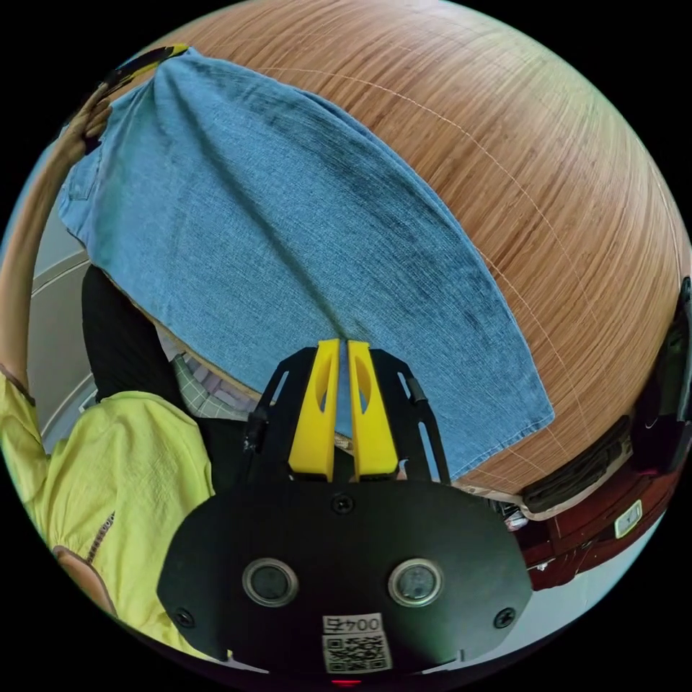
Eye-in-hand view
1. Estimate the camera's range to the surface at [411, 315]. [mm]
about 156 millimeters
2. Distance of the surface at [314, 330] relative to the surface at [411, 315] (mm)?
about 84 millimeters
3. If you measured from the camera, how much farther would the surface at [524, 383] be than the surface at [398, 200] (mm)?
about 59 millimeters
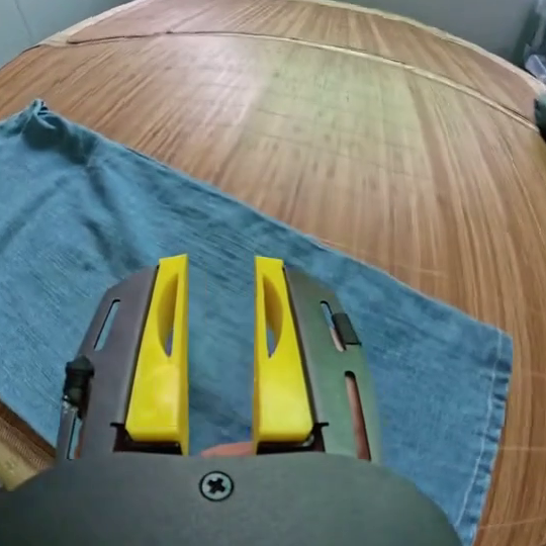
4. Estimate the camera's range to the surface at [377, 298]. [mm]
about 218 millimeters
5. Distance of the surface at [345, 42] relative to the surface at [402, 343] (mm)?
about 643 millimeters
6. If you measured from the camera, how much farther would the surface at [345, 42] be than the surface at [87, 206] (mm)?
about 282 millimeters
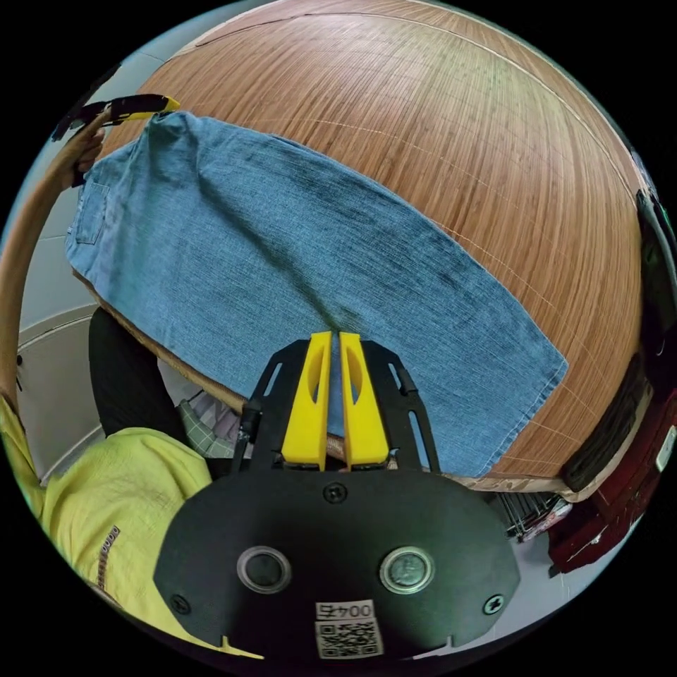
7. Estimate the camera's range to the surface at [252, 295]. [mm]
about 181 millimeters
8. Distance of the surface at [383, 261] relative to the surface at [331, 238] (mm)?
about 49 millimeters
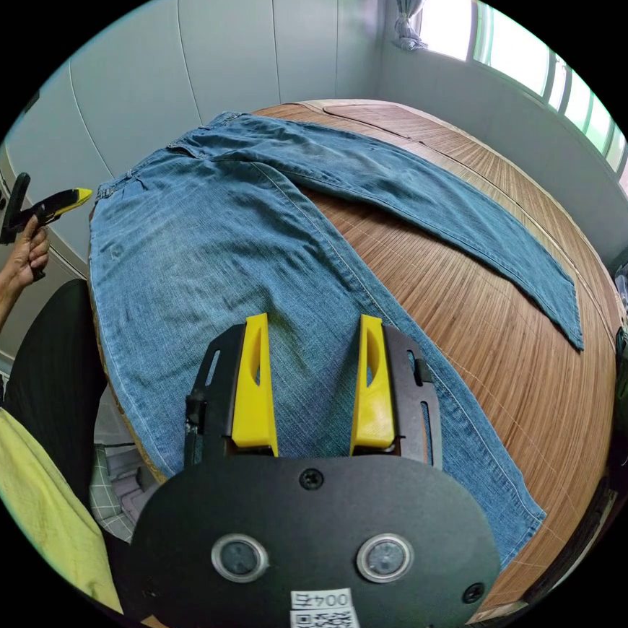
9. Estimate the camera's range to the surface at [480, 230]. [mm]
about 236 millimeters
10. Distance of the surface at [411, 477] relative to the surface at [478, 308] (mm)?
about 220 millimeters
